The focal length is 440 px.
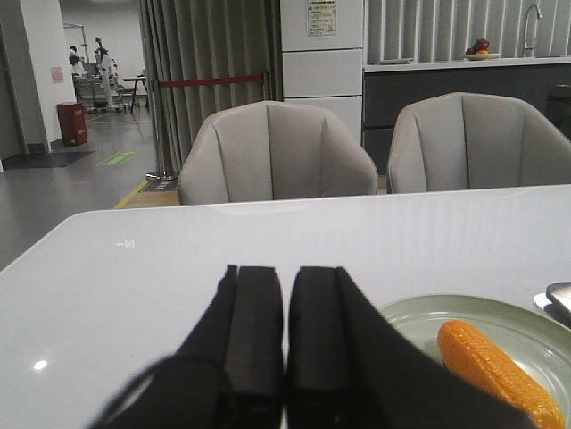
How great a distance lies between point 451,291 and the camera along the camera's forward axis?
1.709 ft

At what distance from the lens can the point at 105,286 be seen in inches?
22.50

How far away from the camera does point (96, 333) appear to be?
0.473 m

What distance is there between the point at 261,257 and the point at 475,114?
0.818 m

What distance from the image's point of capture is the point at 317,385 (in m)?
0.076

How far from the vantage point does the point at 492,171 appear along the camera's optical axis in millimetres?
1156

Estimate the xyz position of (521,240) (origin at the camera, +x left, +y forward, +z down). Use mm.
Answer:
(-345, 647, 68)

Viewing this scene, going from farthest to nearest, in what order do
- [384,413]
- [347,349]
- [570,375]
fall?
[570,375]
[347,349]
[384,413]

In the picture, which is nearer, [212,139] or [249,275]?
[249,275]

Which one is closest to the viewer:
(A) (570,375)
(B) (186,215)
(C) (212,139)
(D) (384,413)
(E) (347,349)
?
(D) (384,413)

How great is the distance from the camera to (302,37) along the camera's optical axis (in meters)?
2.993

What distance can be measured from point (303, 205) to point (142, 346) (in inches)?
18.01

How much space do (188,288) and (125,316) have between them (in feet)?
0.274

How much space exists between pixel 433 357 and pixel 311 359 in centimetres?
35.7

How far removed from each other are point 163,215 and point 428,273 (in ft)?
1.574

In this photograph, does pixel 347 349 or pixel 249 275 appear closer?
pixel 347 349

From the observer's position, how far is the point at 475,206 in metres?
0.793

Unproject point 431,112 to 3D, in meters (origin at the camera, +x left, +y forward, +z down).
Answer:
(-0.385, 1.163, -0.218)

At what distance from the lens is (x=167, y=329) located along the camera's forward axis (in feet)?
1.555

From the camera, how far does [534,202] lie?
803 millimetres

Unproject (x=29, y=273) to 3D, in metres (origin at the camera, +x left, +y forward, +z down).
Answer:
(0.357, 0.616, 0.109)

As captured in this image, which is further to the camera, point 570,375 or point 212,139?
point 212,139

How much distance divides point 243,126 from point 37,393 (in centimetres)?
81.9
